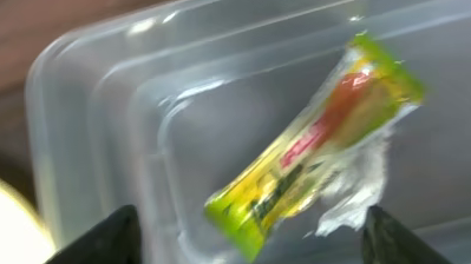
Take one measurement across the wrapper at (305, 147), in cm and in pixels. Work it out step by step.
Actual span ≈ 13.0 cm
Edge pixels: (219, 228), (397, 61)
Span in pixels = sqrt((397 - 219)^2 + (228 - 61)^2) = 244 px
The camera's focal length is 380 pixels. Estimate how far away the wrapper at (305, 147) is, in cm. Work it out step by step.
Depth = focal length * actual span / span in pixels = 380 * 13.0 / 244 = 20.2 cm
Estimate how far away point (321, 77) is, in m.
0.238
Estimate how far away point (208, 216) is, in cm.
20.9
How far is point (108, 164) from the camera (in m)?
0.185
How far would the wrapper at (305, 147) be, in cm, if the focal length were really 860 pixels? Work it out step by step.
Depth = focal length * actual span / span in pixels = 860 * 13.0 / 244 = 45.8 cm
